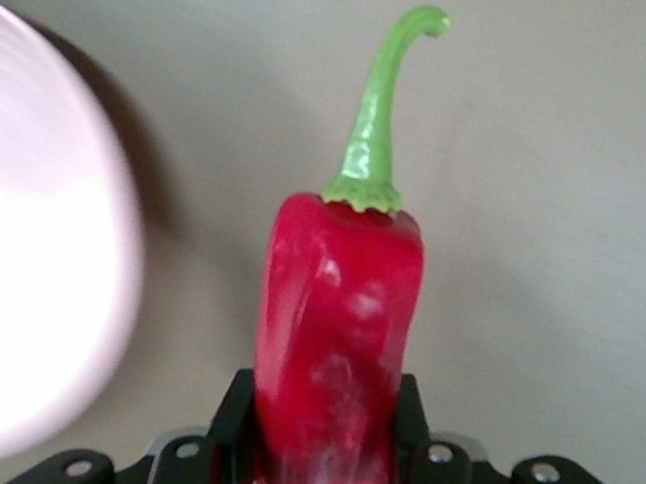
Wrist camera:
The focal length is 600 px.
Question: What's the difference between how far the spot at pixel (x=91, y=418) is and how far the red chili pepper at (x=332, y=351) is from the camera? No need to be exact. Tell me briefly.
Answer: The spot at pixel (x=91, y=418) is farther by 15 cm.

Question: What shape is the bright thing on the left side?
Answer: It has a smooth, rounded edge, like part of a circle or oval.

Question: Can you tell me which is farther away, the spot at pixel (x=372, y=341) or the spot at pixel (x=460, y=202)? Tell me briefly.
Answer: The spot at pixel (x=460, y=202), I'd say.

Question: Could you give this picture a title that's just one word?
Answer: Gripped

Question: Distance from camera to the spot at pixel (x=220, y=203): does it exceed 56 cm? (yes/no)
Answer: No.

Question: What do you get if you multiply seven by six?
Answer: Forty-two

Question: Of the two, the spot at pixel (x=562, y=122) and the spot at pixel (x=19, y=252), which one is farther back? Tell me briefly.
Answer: My answer is the spot at pixel (x=19, y=252).

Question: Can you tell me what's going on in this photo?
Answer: A red pepper with a curved green stem is held upright between the black jaws of a gripper. Behind it is a plain, greyish surface, and a bright, pale rounded object is partly in view on the left.

